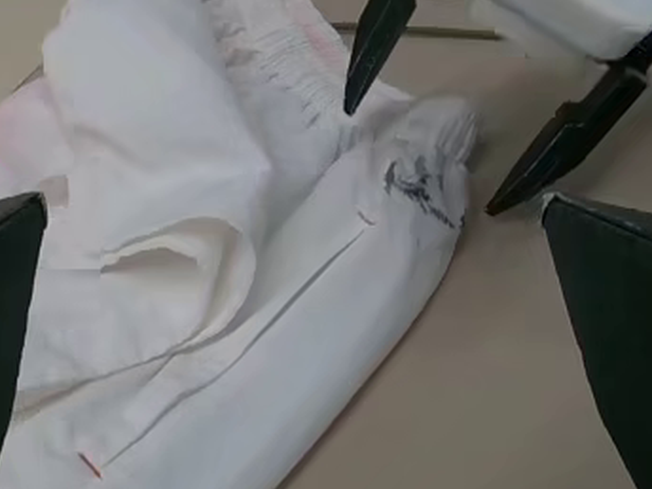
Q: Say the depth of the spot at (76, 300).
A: Depth: 28.1 centimetres.
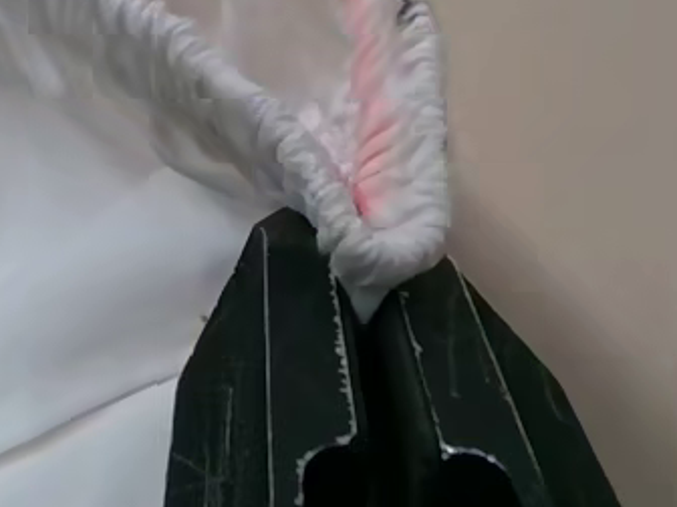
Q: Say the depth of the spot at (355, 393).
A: Depth: 6.3 centimetres.
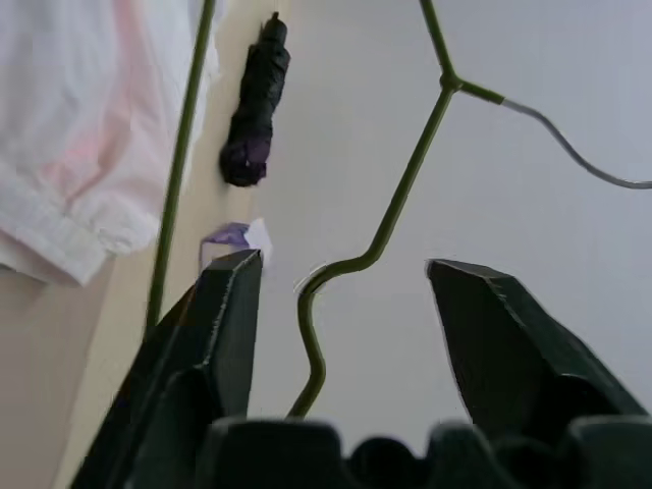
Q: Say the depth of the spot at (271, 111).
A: Depth: 55.9 centimetres.
